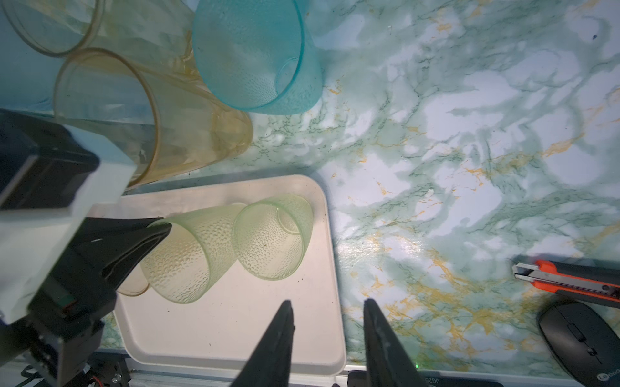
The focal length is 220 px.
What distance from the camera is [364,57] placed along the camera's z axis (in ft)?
0.766

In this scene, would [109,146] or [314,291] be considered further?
[314,291]

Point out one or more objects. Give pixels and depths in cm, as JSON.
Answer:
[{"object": "black mouse", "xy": [584, 341], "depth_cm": 22.2}, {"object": "orange box cutter", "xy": [570, 280], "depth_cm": 22.8}]

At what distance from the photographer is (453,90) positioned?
224 millimetres

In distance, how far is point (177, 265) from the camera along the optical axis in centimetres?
20.2

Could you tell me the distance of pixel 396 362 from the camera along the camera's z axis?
64 mm

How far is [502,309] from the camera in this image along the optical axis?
25.6 cm

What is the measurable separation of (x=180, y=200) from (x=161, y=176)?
0.561 ft

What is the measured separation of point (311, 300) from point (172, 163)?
232 millimetres

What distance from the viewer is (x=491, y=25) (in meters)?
0.209

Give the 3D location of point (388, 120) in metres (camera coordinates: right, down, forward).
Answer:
(0.068, -0.070, 0.241)

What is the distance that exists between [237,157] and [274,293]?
0.184 m

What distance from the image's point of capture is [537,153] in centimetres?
22.1

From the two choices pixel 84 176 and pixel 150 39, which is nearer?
pixel 84 176

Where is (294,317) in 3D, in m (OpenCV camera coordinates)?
(-0.046, 0.173, 0.307)

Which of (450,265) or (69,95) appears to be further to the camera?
(450,265)

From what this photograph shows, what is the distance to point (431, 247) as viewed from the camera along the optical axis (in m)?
0.257

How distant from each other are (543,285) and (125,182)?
0.376 m
